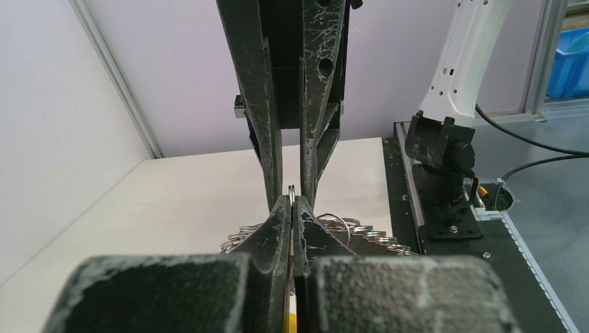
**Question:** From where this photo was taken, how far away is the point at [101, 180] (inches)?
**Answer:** 30.0 in

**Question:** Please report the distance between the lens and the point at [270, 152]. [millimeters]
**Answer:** 160 mm

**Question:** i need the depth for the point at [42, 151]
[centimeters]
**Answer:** 63.2 cm

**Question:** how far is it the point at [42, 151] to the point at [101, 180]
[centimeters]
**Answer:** 15.3 cm

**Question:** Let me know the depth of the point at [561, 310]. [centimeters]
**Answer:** 31.8 cm

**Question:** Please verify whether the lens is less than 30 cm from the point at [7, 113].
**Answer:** no

